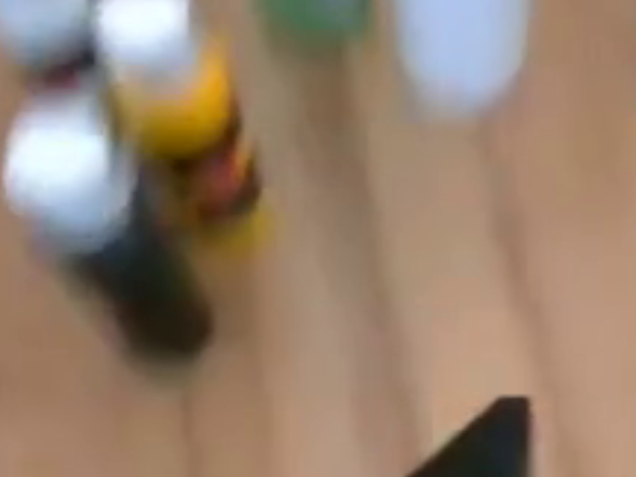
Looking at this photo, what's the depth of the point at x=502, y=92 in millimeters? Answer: Approximately 367 mm.
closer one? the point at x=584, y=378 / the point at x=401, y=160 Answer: The point at x=584, y=378.
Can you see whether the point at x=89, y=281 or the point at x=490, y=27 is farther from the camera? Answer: The point at x=490, y=27.
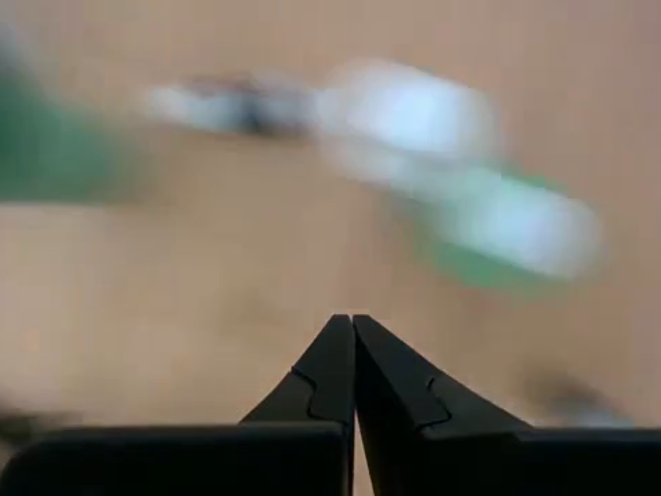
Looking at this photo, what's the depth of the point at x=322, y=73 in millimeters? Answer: Approximately 322 mm.
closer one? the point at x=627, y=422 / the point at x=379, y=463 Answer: The point at x=379, y=463.
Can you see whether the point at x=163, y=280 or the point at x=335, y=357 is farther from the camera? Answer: The point at x=163, y=280.
